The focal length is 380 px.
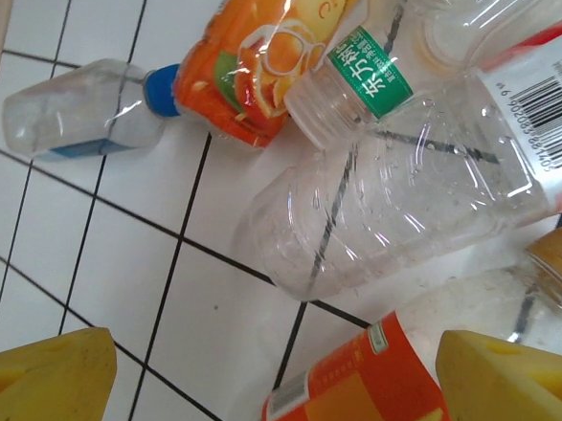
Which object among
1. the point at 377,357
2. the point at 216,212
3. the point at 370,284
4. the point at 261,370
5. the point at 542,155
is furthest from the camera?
the point at 216,212

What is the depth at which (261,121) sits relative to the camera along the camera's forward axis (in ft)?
0.615

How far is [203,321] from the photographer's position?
25.0 centimetres

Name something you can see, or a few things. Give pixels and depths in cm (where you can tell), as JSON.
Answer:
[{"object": "clear bottle", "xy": [396, 188]}, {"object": "red-orange labelled bottle", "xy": [367, 391], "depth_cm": 14.3}]

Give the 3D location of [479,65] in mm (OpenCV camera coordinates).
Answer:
(72, -53, 138)

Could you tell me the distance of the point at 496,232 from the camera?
143mm

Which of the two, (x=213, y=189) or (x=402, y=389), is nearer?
(x=402, y=389)

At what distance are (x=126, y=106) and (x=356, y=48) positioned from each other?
0.161m

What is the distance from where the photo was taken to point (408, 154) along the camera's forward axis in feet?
0.484

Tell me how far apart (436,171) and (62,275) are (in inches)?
12.36

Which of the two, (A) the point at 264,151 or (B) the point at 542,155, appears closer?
(B) the point at 542,155

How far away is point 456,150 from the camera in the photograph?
0.446 ft

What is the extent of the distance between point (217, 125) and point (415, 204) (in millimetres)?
99

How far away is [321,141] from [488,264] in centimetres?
9.7

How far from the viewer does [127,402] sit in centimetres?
27.9

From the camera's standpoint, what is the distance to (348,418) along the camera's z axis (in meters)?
0.143

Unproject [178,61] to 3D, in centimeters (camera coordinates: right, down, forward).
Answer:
(-7.4, -10.8, 27.2)

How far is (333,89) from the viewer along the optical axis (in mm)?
169
